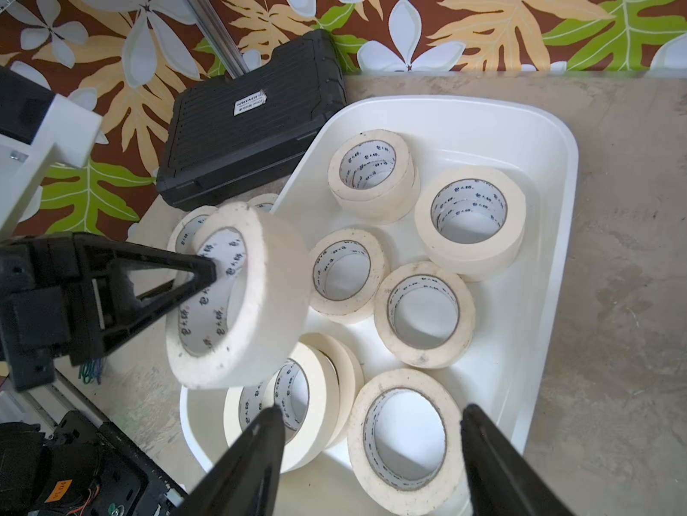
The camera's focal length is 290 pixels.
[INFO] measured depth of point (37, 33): 509 mm
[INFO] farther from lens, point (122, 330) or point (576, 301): point (576, 301)
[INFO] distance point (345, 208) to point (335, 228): 64 mm
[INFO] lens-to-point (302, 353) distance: 309 mm
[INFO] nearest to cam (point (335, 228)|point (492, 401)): point (492, 401)
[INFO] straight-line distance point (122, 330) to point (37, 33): 611 mm
